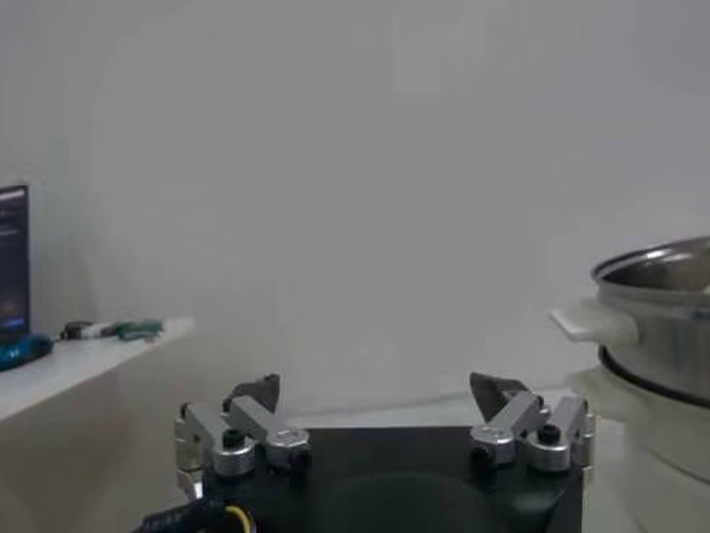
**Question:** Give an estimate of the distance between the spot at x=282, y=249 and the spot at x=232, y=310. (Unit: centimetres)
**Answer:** 13.8

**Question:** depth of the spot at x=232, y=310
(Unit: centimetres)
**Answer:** 80.9

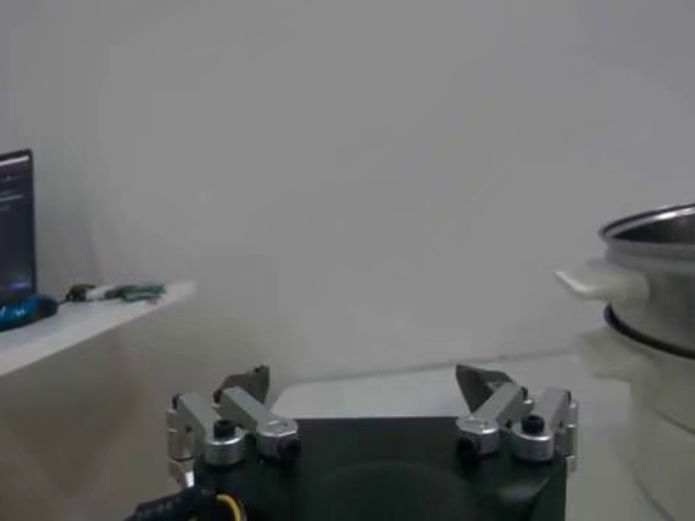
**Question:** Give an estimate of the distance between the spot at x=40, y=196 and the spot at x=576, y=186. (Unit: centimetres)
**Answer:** 92.4

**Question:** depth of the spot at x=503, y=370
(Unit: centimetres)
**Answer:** 70.0

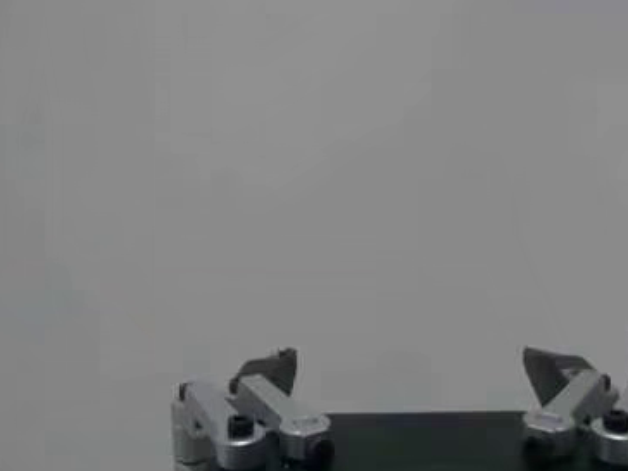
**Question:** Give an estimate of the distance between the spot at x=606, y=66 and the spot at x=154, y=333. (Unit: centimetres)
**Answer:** 60.1

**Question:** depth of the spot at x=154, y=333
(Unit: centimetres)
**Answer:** 70.6

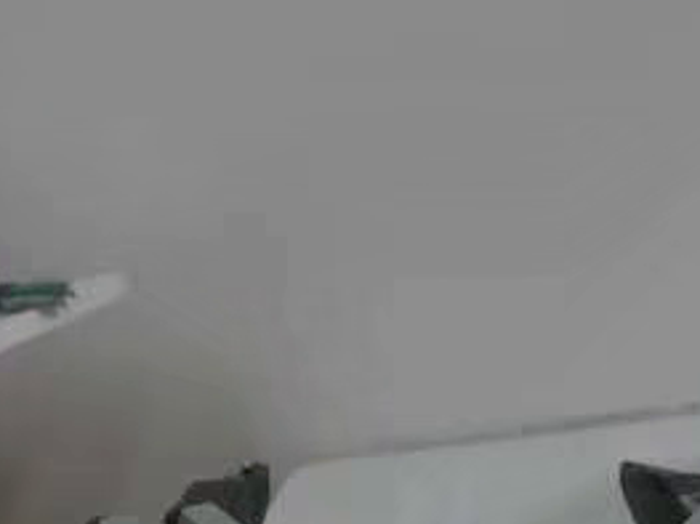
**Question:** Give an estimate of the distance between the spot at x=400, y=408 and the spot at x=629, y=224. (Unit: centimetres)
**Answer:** 26.2

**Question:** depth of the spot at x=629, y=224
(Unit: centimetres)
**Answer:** 73.2

